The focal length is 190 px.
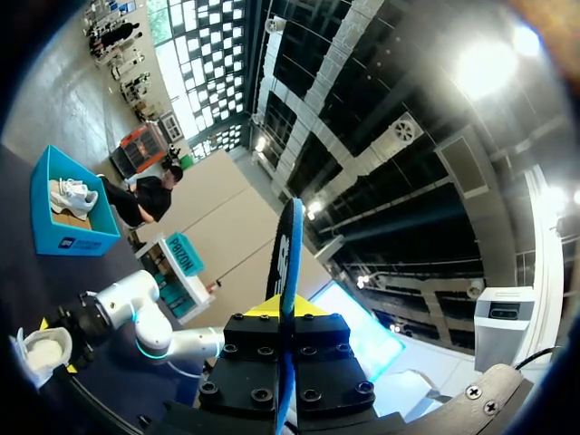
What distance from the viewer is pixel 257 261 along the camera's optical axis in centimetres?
209.1

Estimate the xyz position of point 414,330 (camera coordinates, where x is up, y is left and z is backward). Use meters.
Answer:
(-4.737, -5.524, -6.038)

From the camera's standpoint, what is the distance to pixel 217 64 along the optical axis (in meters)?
4.697

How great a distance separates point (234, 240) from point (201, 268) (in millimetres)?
569

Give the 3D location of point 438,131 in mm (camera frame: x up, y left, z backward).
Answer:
(1779, -2954, -2597)

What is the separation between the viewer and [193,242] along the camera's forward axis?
201.7 cm

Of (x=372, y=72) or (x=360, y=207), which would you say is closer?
(x=372, y=72)

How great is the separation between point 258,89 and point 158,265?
22.957 ft

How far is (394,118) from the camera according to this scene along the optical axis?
3238mm

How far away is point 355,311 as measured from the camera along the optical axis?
63.62 inches

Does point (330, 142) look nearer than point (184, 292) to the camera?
No

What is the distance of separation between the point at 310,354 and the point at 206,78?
7.558 metres

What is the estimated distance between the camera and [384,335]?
1380 millimetres

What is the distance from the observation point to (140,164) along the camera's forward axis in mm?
2592

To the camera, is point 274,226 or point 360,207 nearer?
point 274,226

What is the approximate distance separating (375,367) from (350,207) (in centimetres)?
552.9

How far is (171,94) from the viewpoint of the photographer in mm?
4435

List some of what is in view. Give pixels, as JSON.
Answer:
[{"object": "insole", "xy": [287, 263]}]
